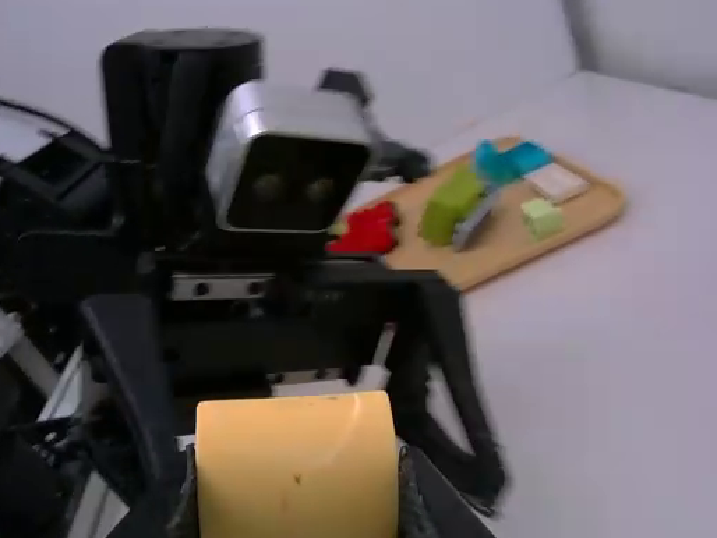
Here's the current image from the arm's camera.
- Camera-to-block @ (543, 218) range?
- 18.4 in
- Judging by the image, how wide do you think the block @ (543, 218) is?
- 1.2 in
